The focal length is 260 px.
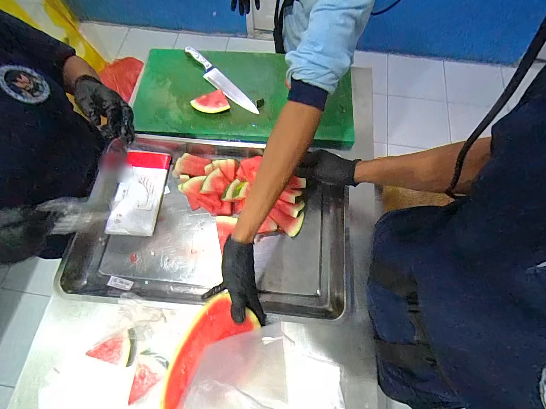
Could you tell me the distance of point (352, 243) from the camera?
0.600 m

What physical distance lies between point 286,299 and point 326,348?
0.407ft

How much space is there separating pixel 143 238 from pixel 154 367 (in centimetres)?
26.4

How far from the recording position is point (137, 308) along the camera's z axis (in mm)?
509

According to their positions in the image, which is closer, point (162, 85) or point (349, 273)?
point (349, 273)

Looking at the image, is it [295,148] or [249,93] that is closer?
[295,148]

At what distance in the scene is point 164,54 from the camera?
0.770 metres

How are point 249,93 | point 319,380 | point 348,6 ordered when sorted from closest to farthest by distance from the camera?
point 348,6 → point 319,380 → point 249,93

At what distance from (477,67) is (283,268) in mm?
2256

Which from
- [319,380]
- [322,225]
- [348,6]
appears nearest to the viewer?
[348,6]

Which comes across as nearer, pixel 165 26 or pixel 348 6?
pixel 348 6

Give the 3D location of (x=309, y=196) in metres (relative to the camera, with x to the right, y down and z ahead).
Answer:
(0.089, -0.020, 0.634)

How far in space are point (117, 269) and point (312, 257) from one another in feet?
1.416

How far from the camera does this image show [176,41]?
90.43 inches

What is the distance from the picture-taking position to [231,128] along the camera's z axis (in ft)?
2.312

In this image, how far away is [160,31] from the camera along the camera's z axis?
2.248 m

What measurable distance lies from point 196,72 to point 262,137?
28.0 centimetres

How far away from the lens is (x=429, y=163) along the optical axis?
447mm

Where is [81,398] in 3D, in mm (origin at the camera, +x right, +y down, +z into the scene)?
(-358, 364, 492)

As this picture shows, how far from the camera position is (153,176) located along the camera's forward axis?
647 millimetres

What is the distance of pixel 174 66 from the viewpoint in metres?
0.754

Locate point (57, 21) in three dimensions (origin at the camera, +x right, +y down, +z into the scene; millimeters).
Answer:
(-1318, -1122, 1608)

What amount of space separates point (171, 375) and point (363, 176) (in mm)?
487
